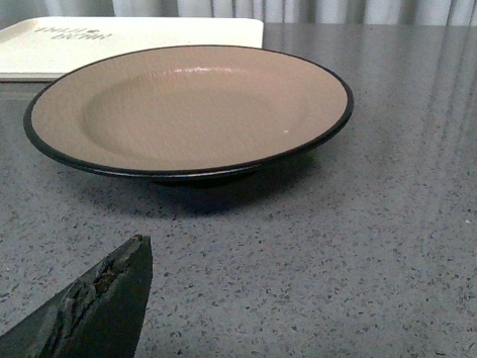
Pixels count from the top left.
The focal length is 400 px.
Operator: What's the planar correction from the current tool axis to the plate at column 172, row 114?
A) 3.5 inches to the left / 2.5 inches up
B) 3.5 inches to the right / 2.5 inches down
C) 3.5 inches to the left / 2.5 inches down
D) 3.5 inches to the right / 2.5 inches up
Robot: C) 3.5 inches to the left / 2.5 inches down
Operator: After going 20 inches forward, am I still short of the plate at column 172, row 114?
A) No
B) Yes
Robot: A) No
